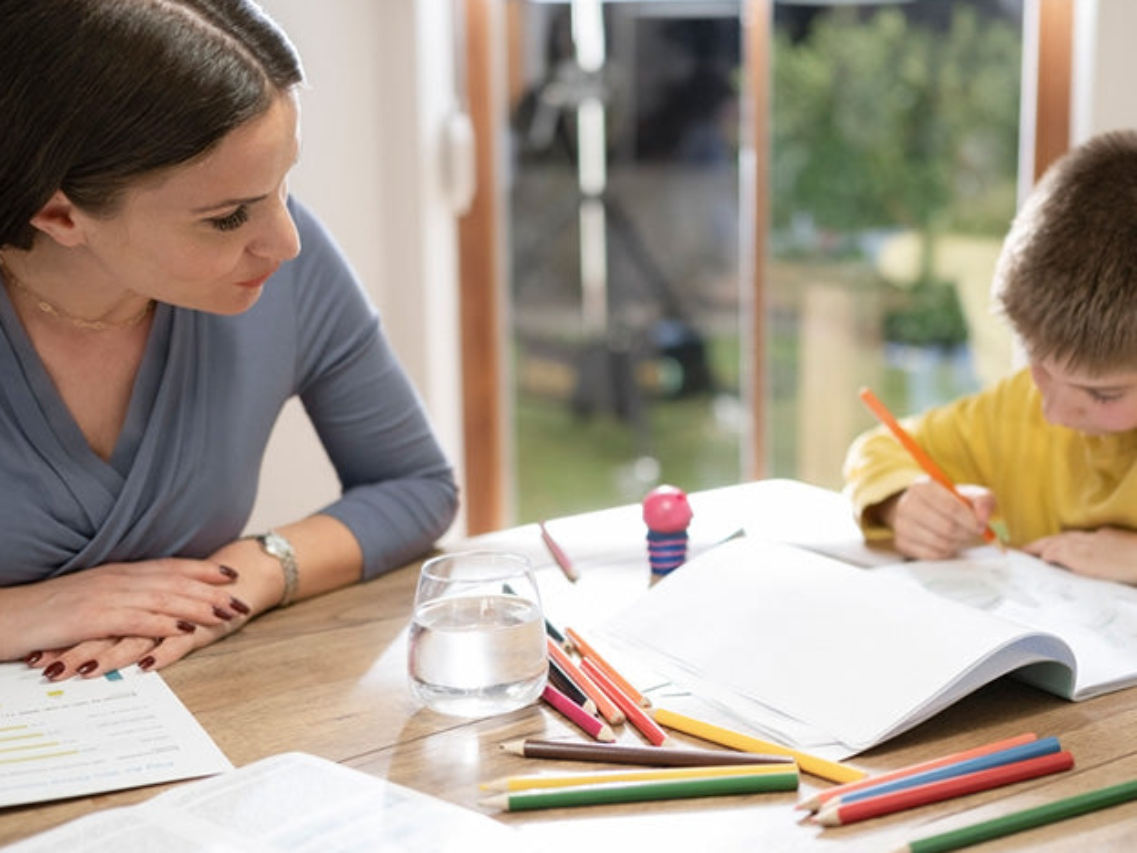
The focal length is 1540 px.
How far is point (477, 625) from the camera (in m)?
1.036
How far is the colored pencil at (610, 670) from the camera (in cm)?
109.3
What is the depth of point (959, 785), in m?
0.893
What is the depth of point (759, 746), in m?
0.971
